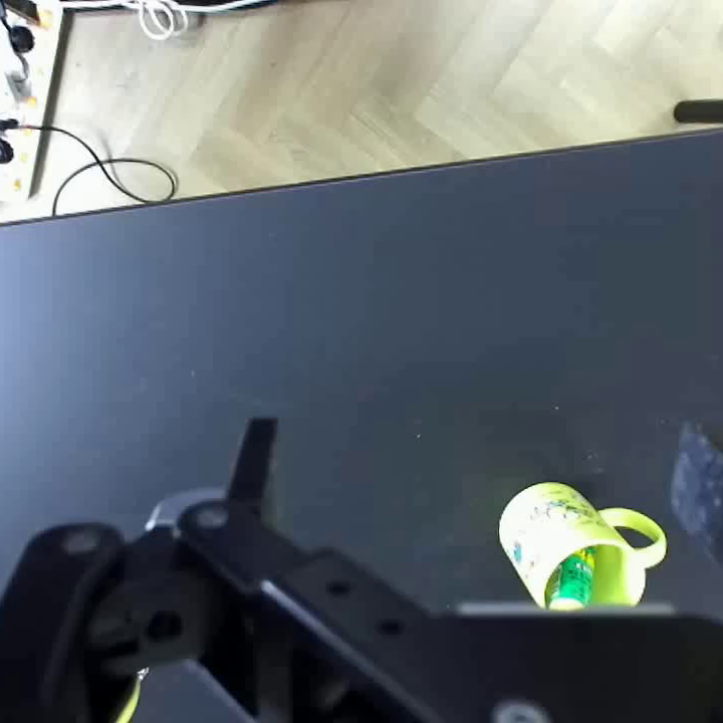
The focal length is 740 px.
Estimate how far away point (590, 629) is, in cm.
9.4
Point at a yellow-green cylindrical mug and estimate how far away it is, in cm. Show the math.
Pixel: (553, 523)
Edges: (499, 525), (645, 579)
Apparent size = √((645 − 499)² + (579 − 525)²) = 156 px
True size ≈ 12.2 cm
Distance from the camera = focal length × true size ÷ apparent size = 740 × 12.2 ÷ 156 = 57.9 cm
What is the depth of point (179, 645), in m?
0.12
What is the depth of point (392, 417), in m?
0.60
